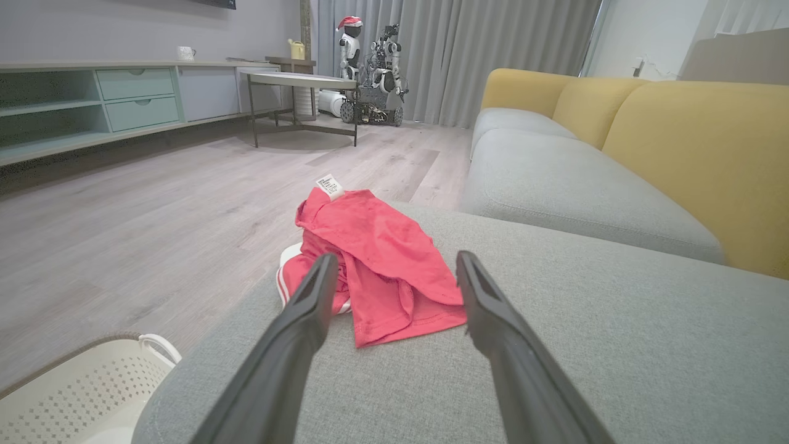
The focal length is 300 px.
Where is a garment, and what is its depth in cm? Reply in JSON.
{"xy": [376, 264], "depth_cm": 31.4}
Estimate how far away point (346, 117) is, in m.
3.21
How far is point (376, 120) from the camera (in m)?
3.29
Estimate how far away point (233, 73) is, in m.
2.11
